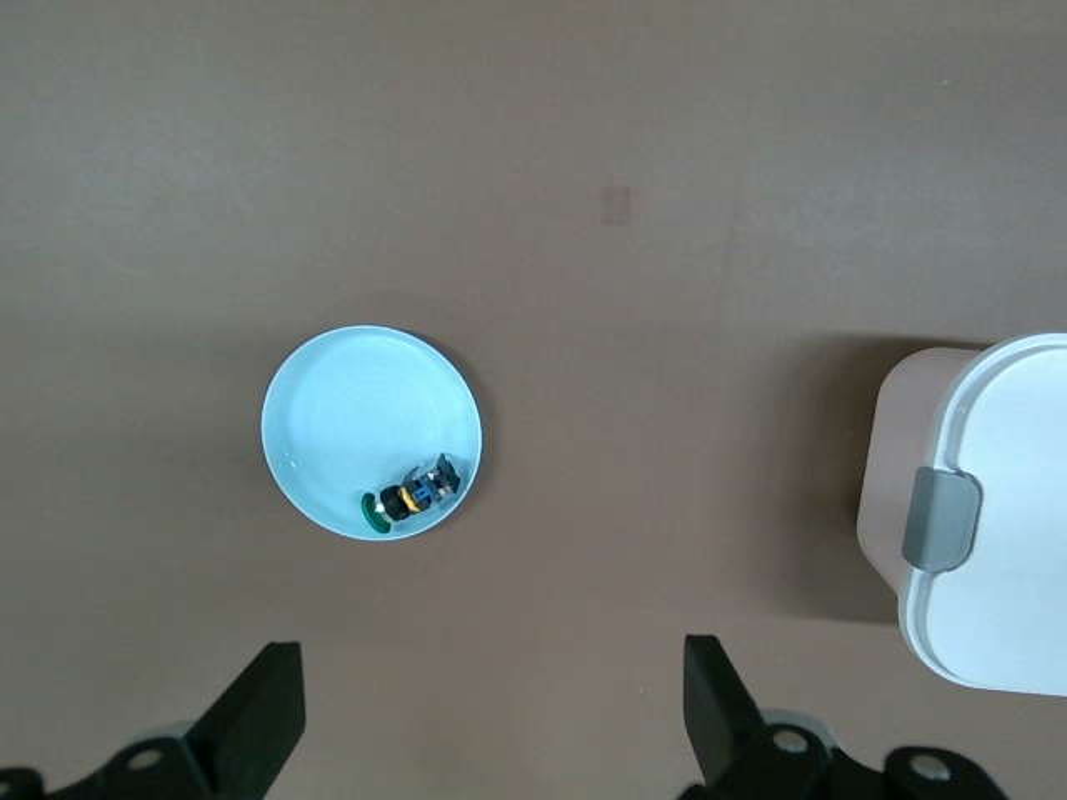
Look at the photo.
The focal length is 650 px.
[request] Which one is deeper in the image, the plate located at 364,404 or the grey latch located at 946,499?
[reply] The plate is more distant.
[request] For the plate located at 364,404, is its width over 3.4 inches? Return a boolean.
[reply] True
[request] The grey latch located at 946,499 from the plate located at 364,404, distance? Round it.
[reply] The distance is about 0.43 meters.
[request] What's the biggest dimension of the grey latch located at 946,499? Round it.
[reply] Looks like 0.06 meters.
